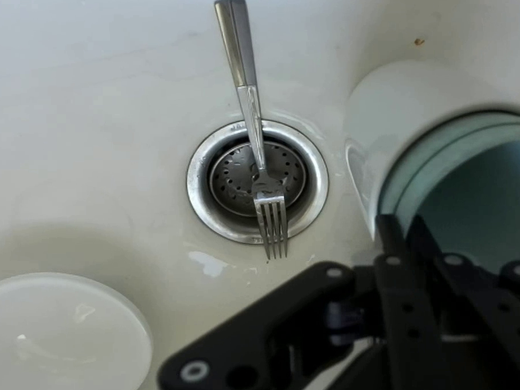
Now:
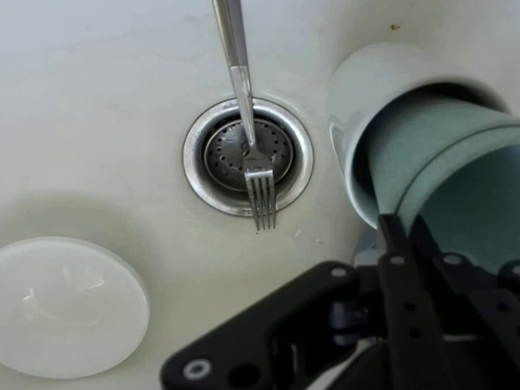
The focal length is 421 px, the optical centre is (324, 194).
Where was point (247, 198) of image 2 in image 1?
[256, 224]
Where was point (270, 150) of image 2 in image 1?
[281, 172]
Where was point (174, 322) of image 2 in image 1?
hidden
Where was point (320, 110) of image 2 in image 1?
[336, 131]
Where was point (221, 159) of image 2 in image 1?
[227, 182]
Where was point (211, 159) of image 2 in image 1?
[217, 183]
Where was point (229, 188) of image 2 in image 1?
[237, 214]
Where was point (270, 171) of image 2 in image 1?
[281, 197]
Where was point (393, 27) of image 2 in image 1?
[417, 41]
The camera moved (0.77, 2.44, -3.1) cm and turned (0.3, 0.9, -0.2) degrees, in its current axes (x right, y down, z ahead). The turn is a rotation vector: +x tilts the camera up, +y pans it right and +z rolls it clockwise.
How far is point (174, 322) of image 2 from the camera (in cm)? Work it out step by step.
Same point in image 1: hidden, so can't triangulate
Estimated depth ≈ 42.4 cm
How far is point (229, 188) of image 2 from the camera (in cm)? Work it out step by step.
Same point in image 1: (237, 214)
Lens distortion: small
Corrected for the turn = (237, 214) rotated by (-0.3, -0.9, 0.2) degrees = (230, 216)
Shift in y = 216 − 188 = 28 px
Pixels from centre = 216 − 194 = 22 px
Depth = (focal length × move down − pixels from centre × move ahead) ÷ shift = (421 × 2.44 − 22 × (-3.1)) ÷ 28 = (1027.24 − (-68.2)) ÷ 28 = 1095.44 ÷ 28 = 39.1 cm
